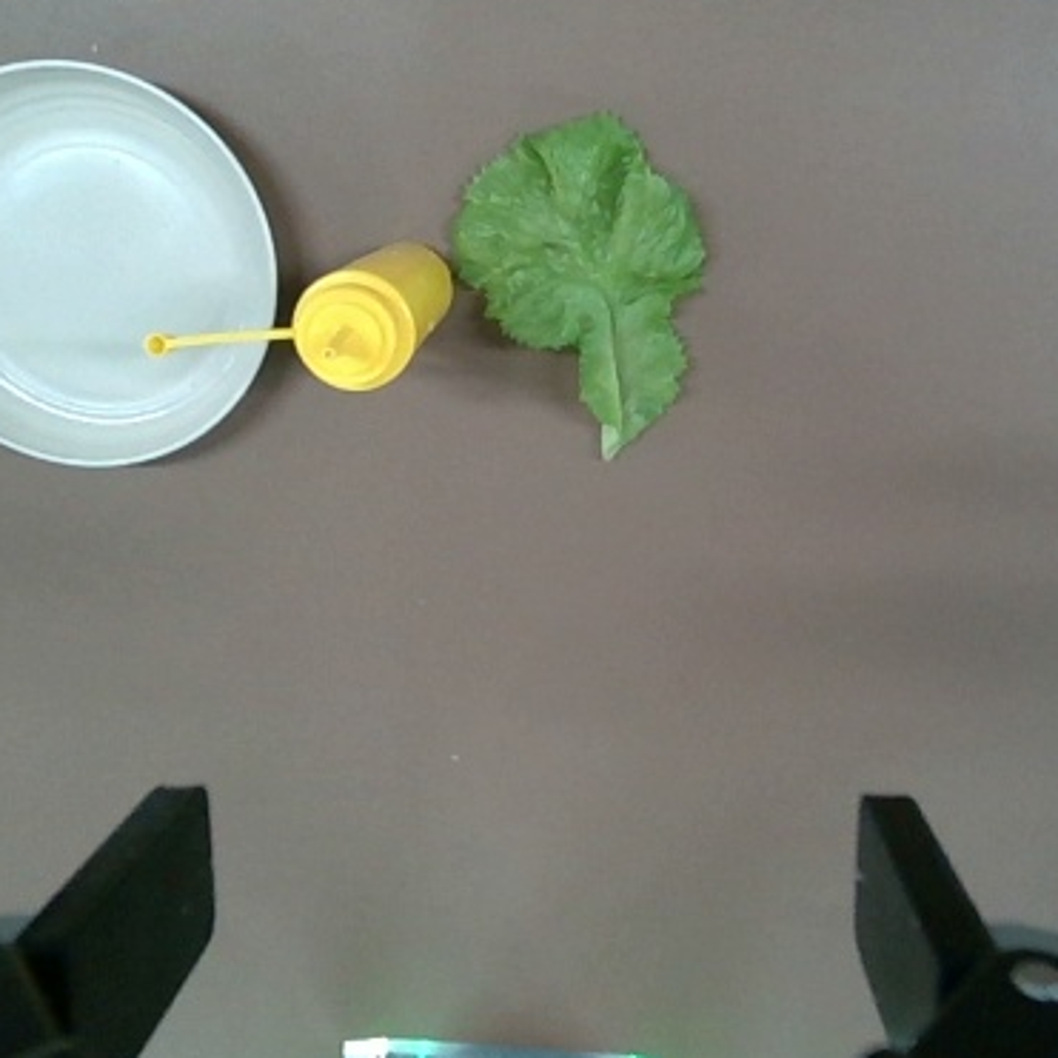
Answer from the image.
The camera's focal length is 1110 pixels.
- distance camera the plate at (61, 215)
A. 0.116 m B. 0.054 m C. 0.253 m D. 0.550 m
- D
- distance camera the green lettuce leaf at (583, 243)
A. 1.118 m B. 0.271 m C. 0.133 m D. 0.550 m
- D
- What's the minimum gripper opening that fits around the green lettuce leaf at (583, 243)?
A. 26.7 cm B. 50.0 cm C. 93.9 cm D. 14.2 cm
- D
